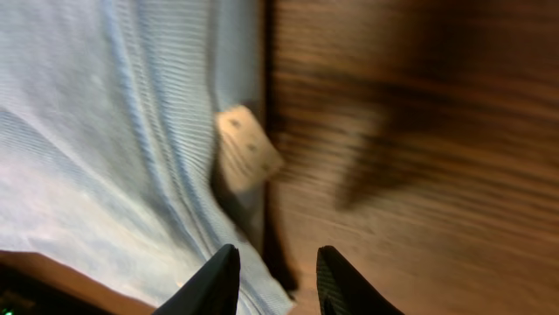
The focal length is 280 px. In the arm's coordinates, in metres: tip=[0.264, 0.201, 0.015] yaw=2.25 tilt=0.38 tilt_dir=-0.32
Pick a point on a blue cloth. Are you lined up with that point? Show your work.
Blue cloth: at (111, 87)
Spot straight below the gripper: (295, 211)
Gap right in the picture ≈ -0.072 m
Gap up in the picture ≈ 0.043 m
Picture right, in the arm's axes = (cos(yaw), sin(yaw)) = (cos(2.25), sin(2.25)) = (-0.628, 0.778)
Picture up, in the arm's axes = (-sin(yaw), cos(yaw)) = (-0.778, -0.628)
Move = gap right * picture right + gap up * picture up = -0.072 * (-0.628, 0.778) + 0.043 * (-0.778, -0.628) = (0.012, -0.083) m
New position = tip + move = (0.264, 0.201) + (0.012, -0.083) = (0.276, 0.118) m
Length of the move = sqrt(0.012^2 + (-0.083)^2) = 0.084 m
Lined up (within 0.02 m)? 0.084 >= 0.02, so no
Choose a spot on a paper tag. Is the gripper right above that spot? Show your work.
Paper tag: at (249, 158)
Spot straight below the gripper: (295, 211)
Gap right in the picture ≈ -0.017 m
Gap up in the picture ≈ 0.023 m
Picture right, in the arm's axes = (cos(yaw), sin(yaw)) = (cos(2.25), sin(2.25)) = (-0.628, 0.778)
Picture up, in the arm's axes = (-sin(yaw), cos(yaw)) = (-0.778, -0.628)
Move = gap right * picture right + gap up * picture up = -0.017 * (-0.628, 0.778) + 0.023 * (-0.778, -0.628) = (-0.007, -0.028) m
New position = tip + move = (0.264, 0.201) + (-0.007, -0.028) = (0.257, 0.173) m
Length of the move = sqrt((-0.007)^2 + (-0.028)^2) = 0.029 m
Lined up (within 0.02 m)? 0.029 >= 0.02, so no
